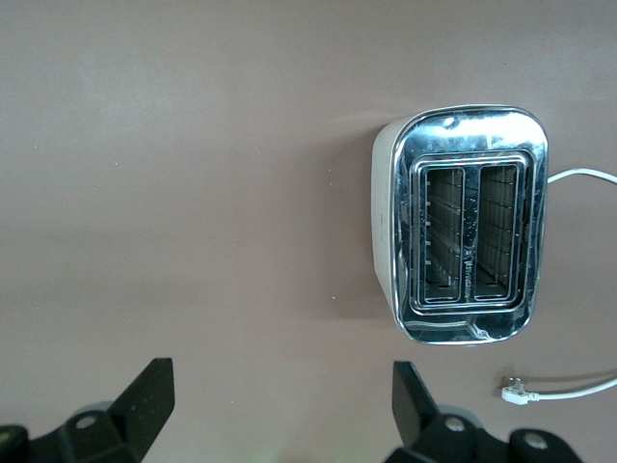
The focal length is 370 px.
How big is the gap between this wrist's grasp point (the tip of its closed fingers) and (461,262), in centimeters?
28.1

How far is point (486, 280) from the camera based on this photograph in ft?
1.336

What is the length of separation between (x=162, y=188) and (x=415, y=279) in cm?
38.0

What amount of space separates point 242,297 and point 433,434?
50.4cm

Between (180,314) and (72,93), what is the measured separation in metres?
0.358

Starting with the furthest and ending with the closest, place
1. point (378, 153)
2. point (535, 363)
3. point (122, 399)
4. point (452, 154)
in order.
point (535, 363), point (378, 153), point (452, 154), point (122, 399)

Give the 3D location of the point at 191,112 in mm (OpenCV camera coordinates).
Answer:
(-168, -170, 522)

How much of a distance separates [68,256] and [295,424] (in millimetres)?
458

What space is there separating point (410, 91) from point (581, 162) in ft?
0.885

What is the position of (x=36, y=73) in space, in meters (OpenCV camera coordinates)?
(-0.382, -0.222, 0.514)

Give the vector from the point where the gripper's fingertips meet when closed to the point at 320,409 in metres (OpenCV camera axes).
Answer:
(0.027, 0.238, 0.463)

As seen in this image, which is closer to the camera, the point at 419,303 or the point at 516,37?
the point at 419,303

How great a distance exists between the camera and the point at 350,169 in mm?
537

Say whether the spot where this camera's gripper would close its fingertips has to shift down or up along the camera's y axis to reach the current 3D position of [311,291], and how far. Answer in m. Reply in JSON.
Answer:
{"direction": "down", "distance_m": 0.031}

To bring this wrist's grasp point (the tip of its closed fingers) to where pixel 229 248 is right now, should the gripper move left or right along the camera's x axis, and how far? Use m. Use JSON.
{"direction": "left", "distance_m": 0.112}

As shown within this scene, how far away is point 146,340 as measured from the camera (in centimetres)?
60.1

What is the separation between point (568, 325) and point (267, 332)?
0.478 meters

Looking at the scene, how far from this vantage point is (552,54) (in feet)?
1.640

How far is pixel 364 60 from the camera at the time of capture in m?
0.505

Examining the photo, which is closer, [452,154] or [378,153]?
[452,154]

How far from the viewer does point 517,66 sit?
504 millimetres

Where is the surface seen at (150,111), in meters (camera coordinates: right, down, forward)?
(-0.226, -0.171, 0.523)

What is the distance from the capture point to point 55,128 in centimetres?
52.9

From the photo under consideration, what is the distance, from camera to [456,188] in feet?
1.238

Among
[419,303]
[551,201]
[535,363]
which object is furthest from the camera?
[535,363]

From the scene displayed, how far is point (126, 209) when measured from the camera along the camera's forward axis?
0.554m

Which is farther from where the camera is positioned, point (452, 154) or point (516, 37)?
point (516, 37)
